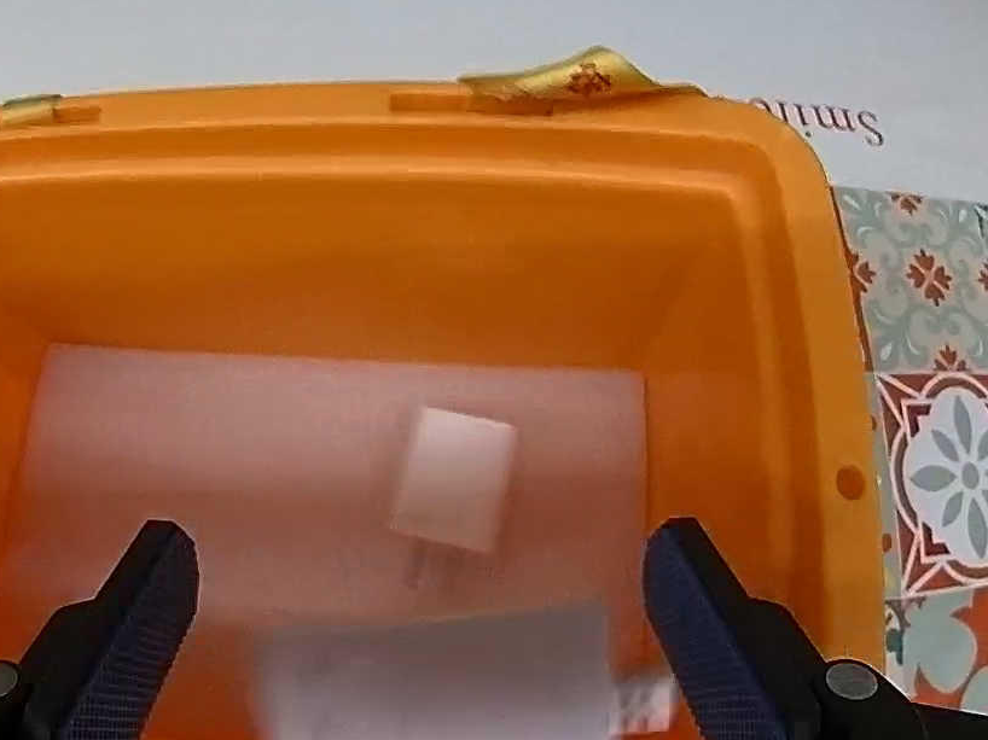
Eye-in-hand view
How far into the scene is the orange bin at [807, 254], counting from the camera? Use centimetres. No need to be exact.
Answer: Roughly 15 centimetres.
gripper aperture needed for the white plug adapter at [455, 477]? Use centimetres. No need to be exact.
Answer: roughly 4 centimetres
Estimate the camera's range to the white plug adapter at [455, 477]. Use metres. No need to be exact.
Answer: The depth is 0.25 metres.
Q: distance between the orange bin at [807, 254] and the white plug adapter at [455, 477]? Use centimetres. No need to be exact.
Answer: The distance is about 14 centimetres.
